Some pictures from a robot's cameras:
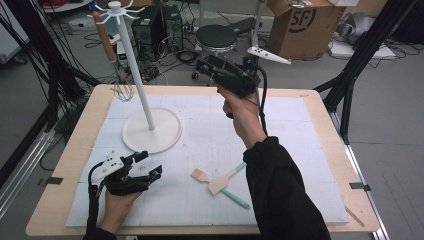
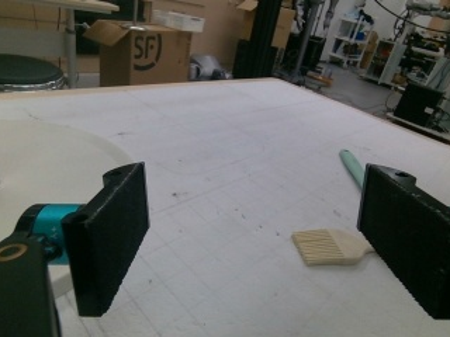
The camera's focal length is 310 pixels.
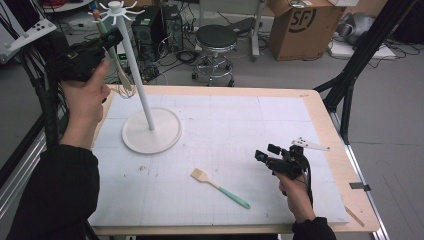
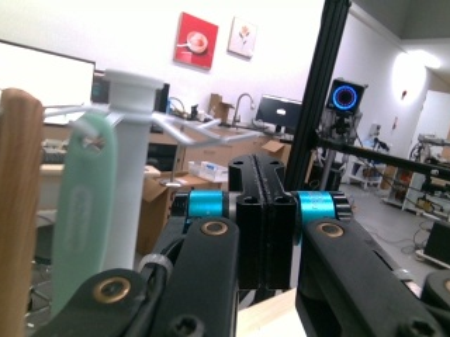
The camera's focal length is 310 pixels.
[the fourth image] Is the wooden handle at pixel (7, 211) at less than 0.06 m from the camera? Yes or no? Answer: no
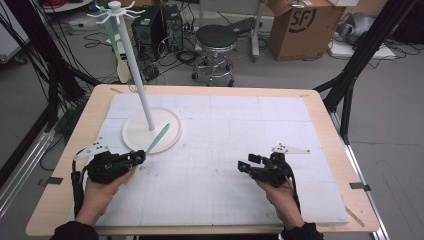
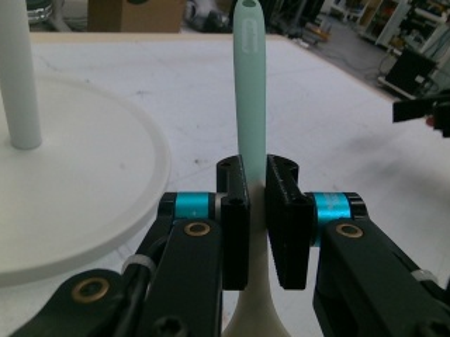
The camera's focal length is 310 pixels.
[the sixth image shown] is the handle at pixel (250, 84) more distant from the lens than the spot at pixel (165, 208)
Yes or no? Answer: yes
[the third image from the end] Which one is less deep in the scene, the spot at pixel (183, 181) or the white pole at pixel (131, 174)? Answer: the white pole at pixel (131, 174)
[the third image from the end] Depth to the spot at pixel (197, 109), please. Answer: 3.316 m
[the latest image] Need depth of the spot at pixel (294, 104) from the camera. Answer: 0.445 m
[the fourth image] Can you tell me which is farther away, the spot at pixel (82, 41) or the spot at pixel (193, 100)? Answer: the spot at pixel (193, 100)
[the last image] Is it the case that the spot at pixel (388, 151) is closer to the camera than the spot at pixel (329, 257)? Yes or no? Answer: no
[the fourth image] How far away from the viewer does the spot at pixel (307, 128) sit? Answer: 1.426 m
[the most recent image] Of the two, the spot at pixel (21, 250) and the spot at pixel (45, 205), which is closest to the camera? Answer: the spot at pixel (21, 250)
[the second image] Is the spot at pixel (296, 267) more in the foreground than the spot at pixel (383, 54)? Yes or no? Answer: yes
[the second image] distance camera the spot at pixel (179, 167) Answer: 0.293 m
